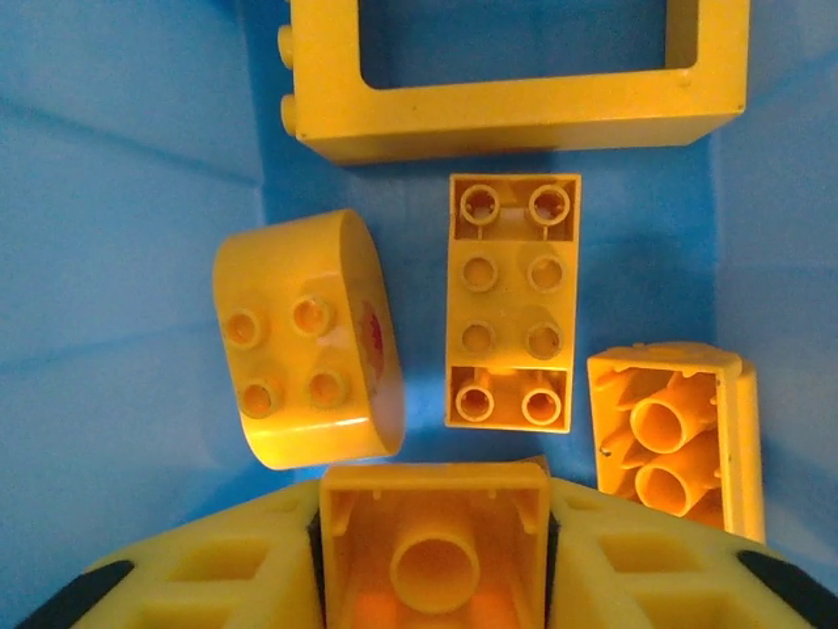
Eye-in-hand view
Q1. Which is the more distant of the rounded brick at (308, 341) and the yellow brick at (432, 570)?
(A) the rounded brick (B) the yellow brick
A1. (A) the rounded brick

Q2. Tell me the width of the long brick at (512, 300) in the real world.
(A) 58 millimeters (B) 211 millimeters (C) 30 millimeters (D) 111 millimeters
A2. (C) 30 millimeters

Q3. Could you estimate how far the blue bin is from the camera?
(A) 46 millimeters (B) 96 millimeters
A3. (B) 96 millimeters

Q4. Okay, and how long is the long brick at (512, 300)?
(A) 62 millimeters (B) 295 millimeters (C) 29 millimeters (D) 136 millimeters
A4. (A) 62 millimeters

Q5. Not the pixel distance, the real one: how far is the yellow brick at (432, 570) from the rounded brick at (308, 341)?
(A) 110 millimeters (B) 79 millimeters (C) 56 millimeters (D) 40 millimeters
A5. (C) 56 millimeters

